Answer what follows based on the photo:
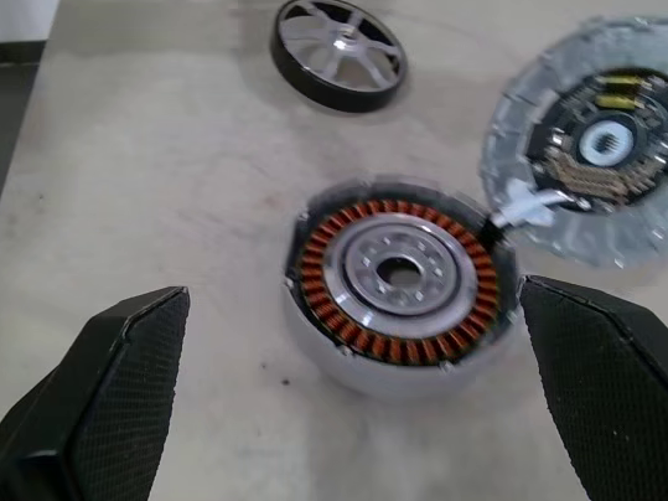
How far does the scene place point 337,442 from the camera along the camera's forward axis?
0.556ft

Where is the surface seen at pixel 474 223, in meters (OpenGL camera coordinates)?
(0.060, 0.011, -0.211)

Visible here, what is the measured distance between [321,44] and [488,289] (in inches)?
7.19

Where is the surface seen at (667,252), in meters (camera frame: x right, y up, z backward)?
(0.112, -0.001, -0.167)

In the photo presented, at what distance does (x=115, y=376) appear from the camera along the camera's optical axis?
0.064 meters

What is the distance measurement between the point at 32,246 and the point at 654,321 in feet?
0.773

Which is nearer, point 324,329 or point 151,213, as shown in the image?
point 324,329

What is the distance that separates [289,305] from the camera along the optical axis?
0.180 metres

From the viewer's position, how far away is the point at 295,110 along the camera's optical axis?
11.37 inches

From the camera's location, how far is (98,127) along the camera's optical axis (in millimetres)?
272

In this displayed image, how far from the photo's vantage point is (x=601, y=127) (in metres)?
0.185

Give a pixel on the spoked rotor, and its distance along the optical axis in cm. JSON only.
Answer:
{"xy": [336, 53], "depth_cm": 28.6}

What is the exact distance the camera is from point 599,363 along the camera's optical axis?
7.6 centimetres

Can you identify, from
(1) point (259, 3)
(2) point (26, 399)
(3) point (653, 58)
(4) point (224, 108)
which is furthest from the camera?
(1) point (259, 3)

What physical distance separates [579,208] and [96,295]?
0.196 meters

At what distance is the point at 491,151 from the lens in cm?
20.9

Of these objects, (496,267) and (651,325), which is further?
(496,267)

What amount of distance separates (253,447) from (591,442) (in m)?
0.119
